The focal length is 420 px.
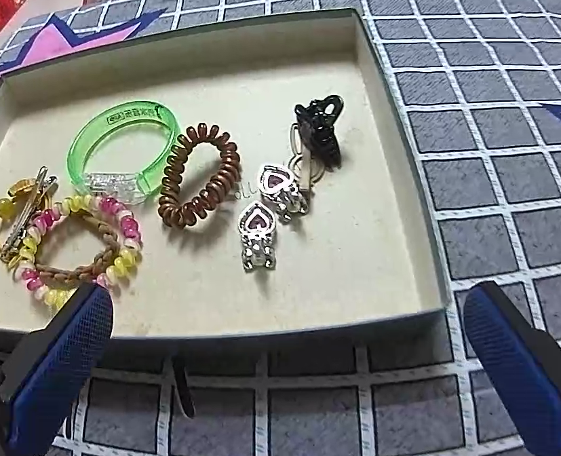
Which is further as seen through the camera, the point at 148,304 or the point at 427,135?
the point at 427,135

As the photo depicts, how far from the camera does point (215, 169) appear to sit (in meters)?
0.233

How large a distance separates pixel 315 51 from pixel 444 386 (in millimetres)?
228

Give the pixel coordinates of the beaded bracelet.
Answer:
(81, 241)

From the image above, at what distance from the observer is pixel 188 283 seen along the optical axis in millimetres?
198

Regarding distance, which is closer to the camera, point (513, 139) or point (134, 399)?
point (134, 399)

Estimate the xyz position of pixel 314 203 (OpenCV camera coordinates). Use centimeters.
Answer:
(1.7, -1.3, 21.4)

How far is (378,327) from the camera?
152mm

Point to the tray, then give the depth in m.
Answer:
[365,203], 0.211 m

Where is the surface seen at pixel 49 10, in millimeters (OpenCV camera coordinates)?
(-1156, -1027, 1623)

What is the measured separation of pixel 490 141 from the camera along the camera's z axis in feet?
0.735

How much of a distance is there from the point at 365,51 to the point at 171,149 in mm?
135

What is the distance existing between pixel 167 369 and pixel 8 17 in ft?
7.532

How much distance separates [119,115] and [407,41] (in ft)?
0.714

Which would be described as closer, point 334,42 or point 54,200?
point 54,200

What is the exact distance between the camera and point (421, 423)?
0.508 ft

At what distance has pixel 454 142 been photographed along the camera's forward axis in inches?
8.94

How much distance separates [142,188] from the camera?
0.221 metres

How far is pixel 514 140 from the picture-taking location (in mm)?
222
